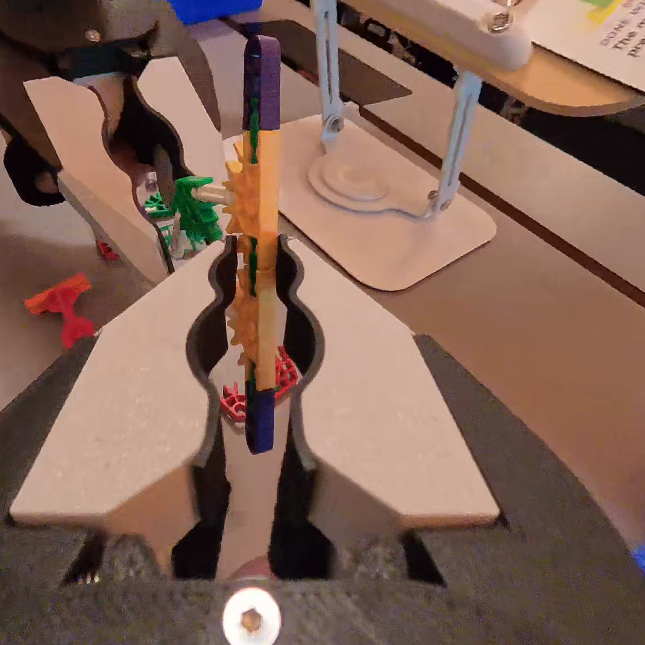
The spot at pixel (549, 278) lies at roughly 42 cm from the camera.
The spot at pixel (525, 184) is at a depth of 51 cm.
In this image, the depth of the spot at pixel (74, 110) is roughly 18 cm.
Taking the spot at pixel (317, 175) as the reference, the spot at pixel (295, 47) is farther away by 20 cm.
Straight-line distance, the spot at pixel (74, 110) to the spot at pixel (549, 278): 37 cm.
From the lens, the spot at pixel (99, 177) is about 17 cm away.
